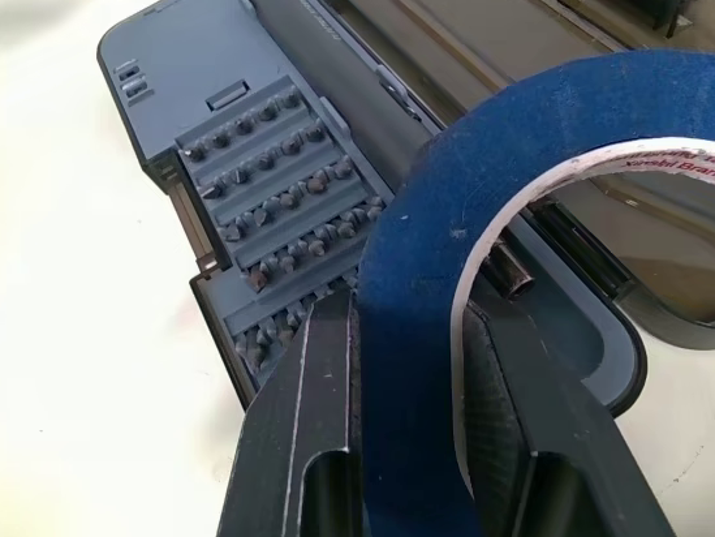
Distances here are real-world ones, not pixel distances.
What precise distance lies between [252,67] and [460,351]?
4.85 inches

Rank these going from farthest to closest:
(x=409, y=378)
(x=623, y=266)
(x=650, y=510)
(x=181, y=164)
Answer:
1. (x=181, y=164)
2. (x=623, y=266)
3. (x=409, y=378)
4. (x=650, y=510)

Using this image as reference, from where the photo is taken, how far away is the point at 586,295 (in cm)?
10.4

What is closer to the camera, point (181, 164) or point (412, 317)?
point (412, 317)

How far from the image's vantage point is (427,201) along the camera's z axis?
9.0cm

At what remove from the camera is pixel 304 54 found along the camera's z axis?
16.1 cm

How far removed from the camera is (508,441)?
6.4cm

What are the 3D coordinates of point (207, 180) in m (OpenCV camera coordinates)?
(-0.044, -0.026, 0.149)

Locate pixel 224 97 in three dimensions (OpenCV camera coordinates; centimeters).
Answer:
(-4.2, -5.4, 16.2)

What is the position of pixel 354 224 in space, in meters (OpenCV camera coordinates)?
(-0.001, -0.011, 0.131)

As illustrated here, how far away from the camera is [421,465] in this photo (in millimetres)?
83

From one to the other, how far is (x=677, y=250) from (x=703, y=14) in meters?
0.090

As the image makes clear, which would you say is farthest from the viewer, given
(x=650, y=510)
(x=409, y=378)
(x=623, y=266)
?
(x=623, y=266)

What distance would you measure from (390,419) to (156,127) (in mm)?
125

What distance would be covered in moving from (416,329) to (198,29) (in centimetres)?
14.9

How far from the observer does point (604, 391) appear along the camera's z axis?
9.5 centimetres

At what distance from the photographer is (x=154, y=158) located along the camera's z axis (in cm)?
15.7

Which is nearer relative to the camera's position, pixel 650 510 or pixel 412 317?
pixel 650 510

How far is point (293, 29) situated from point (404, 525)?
0.486 feet

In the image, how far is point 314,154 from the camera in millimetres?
145

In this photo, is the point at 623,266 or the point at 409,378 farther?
the point at 623,266

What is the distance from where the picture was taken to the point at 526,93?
9.2cm

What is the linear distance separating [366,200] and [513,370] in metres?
0.076
